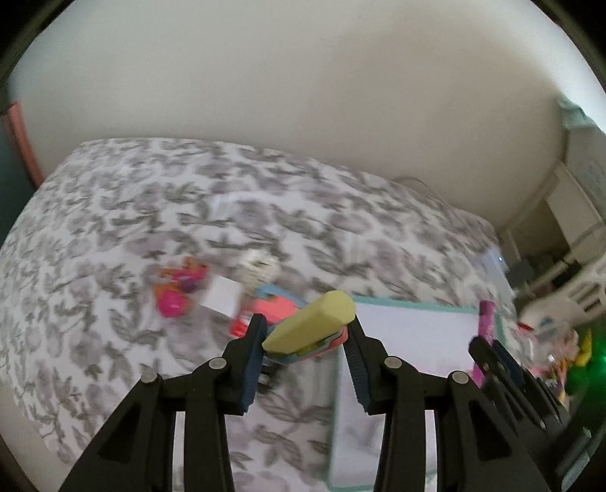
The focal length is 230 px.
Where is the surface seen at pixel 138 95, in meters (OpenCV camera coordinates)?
(-0.418, -0.420, 0.369)

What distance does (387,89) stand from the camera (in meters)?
0.326

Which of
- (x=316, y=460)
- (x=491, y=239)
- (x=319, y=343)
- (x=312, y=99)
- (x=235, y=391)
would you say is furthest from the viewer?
(x=491, y=239)

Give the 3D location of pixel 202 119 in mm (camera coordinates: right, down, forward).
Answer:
(-228, -325, 429)

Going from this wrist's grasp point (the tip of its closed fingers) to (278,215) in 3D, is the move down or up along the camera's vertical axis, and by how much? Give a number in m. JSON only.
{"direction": "up", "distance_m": 0.103}

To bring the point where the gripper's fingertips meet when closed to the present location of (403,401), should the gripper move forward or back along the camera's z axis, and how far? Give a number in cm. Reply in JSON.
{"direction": "back", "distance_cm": 7.4}

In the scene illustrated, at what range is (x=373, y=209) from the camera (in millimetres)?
395

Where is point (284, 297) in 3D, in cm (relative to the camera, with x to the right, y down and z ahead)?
(-2.0, 4.1, 25.4)

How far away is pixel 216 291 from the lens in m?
0.251

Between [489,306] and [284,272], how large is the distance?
0.245m

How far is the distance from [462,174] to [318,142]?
0.340 m

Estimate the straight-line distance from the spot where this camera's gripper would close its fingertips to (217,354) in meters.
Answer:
0.161

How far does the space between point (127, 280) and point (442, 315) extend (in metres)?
0.458

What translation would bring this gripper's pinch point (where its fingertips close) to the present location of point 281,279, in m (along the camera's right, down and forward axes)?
(-0.027, -0.009, 0.169)

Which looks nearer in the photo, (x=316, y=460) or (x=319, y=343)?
(x=319, y=343)

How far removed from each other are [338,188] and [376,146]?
0.457ft

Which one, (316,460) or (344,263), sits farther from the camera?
(344,263)

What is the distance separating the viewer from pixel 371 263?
0.332m

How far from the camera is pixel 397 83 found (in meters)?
0.312

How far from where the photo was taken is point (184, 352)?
231mm

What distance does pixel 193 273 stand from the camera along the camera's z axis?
260mm

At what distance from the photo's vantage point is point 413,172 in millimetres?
453

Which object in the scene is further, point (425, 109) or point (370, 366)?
point (425, 109)

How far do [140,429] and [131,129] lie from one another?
0.726 m

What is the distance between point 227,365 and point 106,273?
0.319 metres

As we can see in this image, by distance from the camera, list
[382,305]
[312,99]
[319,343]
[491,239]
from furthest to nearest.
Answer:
[491,239], [312,99], [382,305], [319,343]

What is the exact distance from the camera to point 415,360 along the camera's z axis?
0.260m
